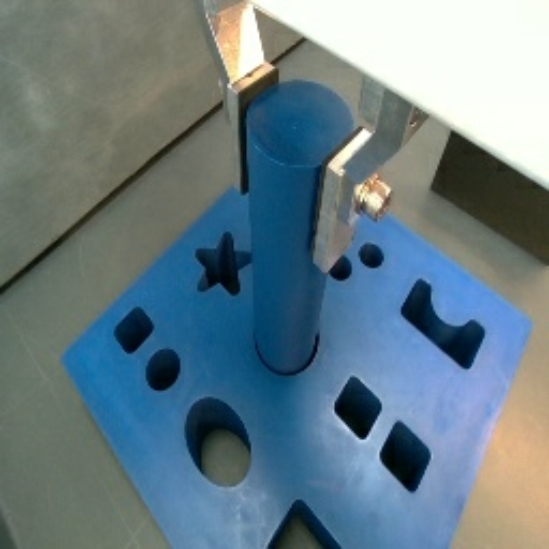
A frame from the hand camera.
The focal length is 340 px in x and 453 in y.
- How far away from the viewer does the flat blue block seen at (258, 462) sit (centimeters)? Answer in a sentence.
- The flat blue block seen at (258, 462) sits 18.8 cm from the camera.
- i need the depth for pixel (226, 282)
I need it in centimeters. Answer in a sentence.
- The distance between the lens and pixel (226, 282) is 29.0 cm.
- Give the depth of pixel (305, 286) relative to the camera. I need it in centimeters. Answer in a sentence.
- Pixel (305, 286) appears at a camera distance of 15.7 cm.
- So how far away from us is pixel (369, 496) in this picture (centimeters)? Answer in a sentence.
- Relative to the camera, pixel (369, 496) sits at a depth of 17.9 cm.
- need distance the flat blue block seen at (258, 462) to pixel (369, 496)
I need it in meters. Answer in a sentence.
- From the flat blue block seen at (258, 462) to pixel (369, 496) it is 0.062 m.
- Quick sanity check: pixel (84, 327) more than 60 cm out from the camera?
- nope
